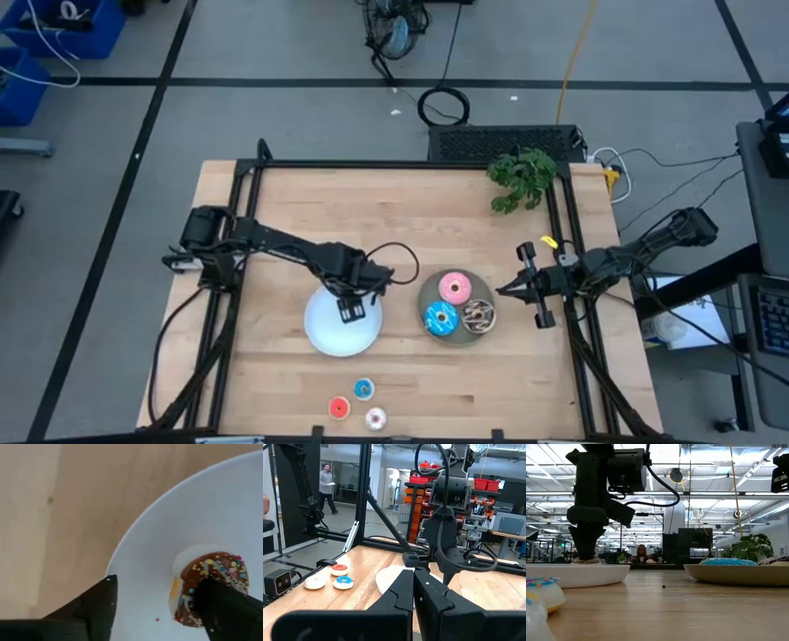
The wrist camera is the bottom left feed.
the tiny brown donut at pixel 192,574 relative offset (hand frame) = Right by 20 mm, then up by 8 mm, then back by 10 mm.
